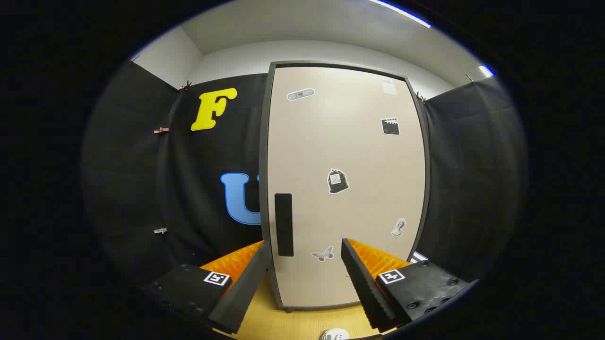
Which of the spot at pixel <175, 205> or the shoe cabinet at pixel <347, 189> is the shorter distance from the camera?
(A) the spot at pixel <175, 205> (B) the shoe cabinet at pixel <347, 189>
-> B
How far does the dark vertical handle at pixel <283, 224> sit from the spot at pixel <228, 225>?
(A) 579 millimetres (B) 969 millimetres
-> A
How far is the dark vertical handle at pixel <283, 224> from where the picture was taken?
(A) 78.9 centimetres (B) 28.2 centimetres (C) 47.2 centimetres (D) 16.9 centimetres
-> B
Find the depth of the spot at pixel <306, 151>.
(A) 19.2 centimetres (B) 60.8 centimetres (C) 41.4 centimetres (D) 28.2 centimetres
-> D
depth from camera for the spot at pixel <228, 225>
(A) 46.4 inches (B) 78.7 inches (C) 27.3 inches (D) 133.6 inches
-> C
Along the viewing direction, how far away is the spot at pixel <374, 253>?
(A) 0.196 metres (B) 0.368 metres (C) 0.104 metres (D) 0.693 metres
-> C
